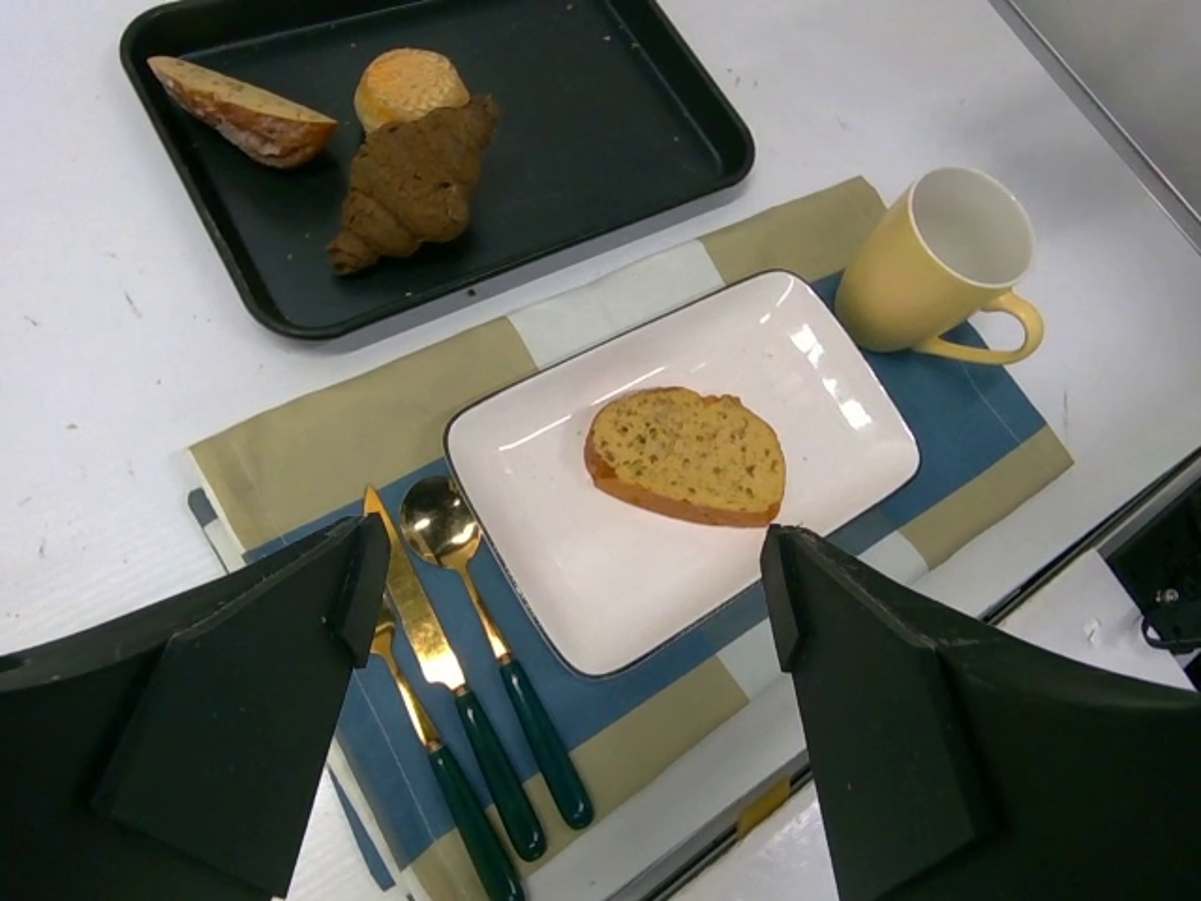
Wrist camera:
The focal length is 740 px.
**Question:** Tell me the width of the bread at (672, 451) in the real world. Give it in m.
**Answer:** Best guess: 0.070 m.

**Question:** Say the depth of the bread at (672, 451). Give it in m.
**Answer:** Its depth is about 0.392 m.

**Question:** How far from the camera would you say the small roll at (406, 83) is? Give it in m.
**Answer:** Somewhere near 0.427 m.

